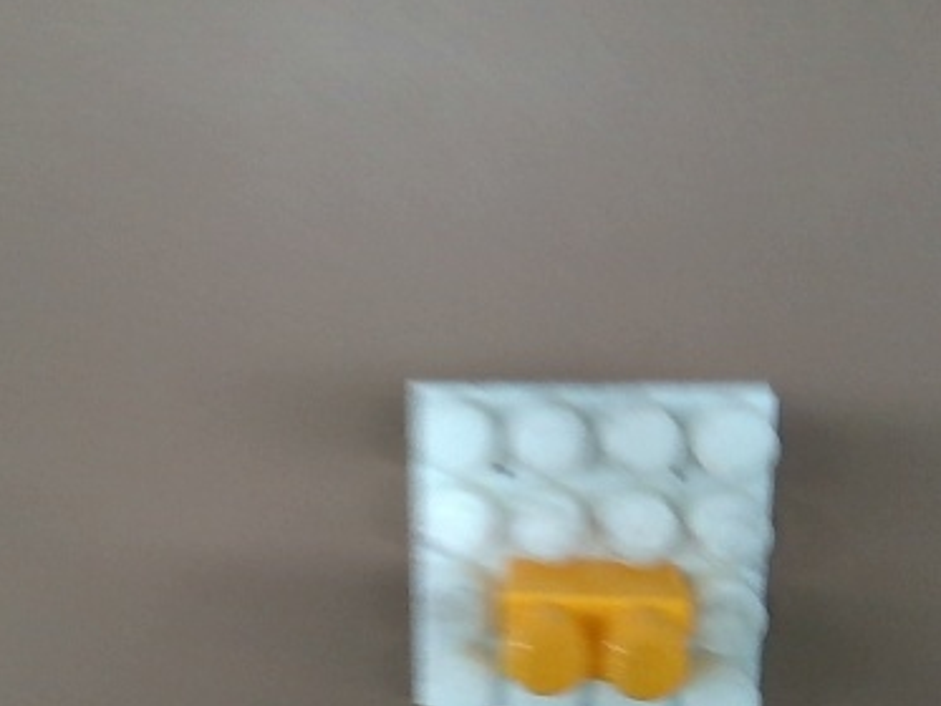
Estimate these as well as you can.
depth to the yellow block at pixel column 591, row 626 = 32 centimetres
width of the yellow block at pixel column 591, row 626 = 4 centimetres
